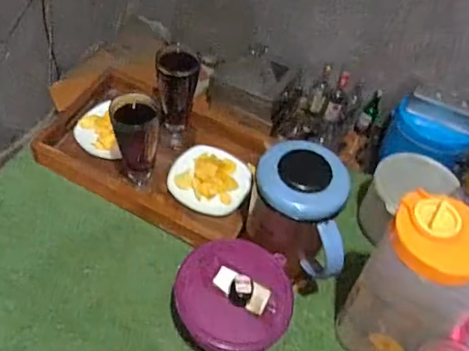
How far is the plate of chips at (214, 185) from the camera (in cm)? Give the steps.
Edge pixels: (173, 162), (244, 200)
Actual size ≈ 14.4 cm
Size in pixels = √((244 - 173)² + (200 - 162)²) = 81 px
Focal length ≈ 460 px
Distance from the camera = focal length · actual size / size in pixels = 460 · 14.4 / 81 = 81.8 cm
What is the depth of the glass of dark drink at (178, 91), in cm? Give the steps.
Edge pixels: (178, 47), (178, 151)
Actual size ≈ 19.3 cm
Size in pixels = 151 - 47 = 104 px
Distance from the camera = focal length · actual size / size in pixels = 460 · 19.3 / 104 = 85.4 cm
